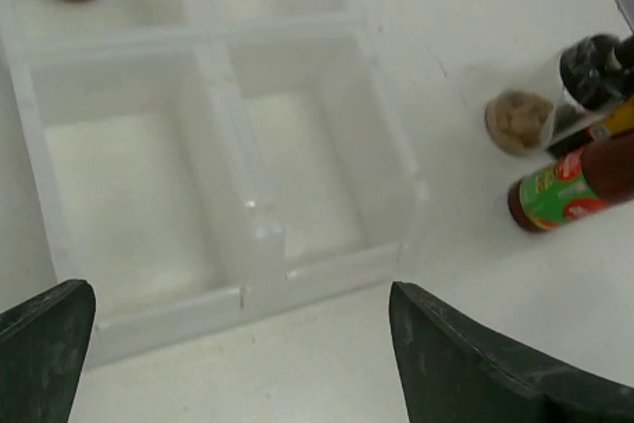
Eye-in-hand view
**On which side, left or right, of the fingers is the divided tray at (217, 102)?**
left

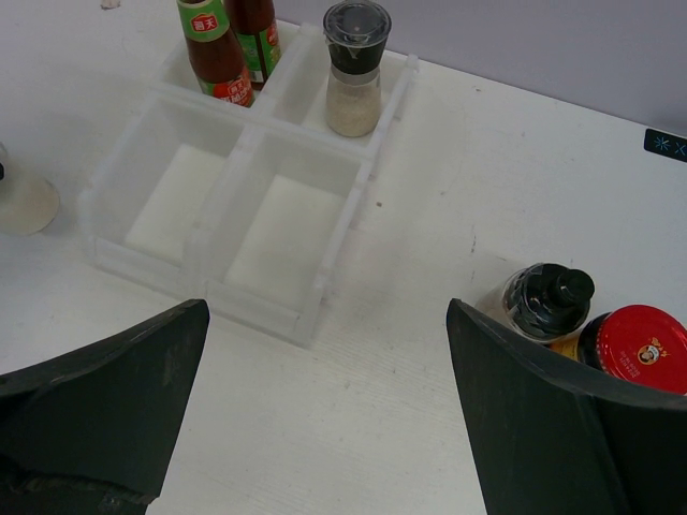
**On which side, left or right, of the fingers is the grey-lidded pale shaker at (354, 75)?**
right

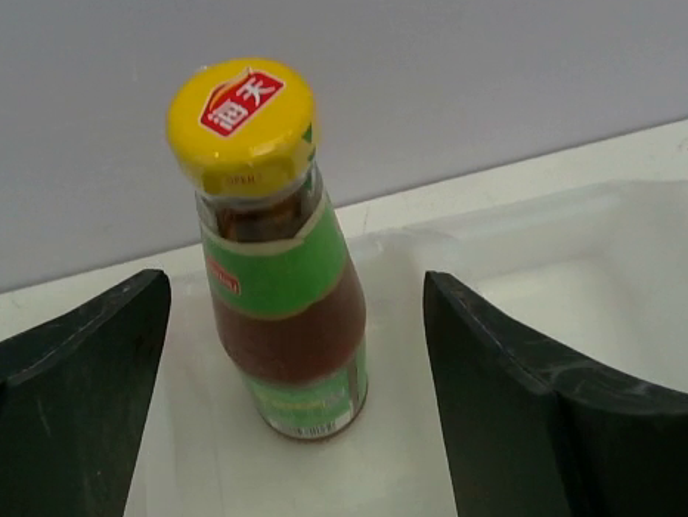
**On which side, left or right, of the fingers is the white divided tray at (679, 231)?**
right

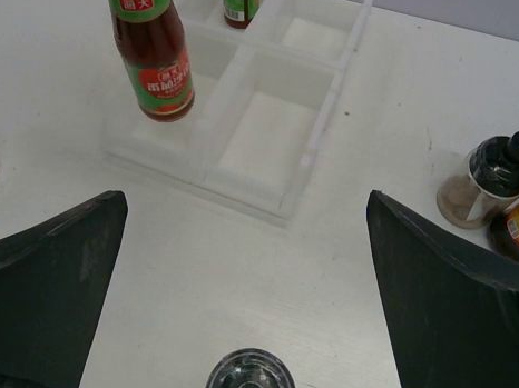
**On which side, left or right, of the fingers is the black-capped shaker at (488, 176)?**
right

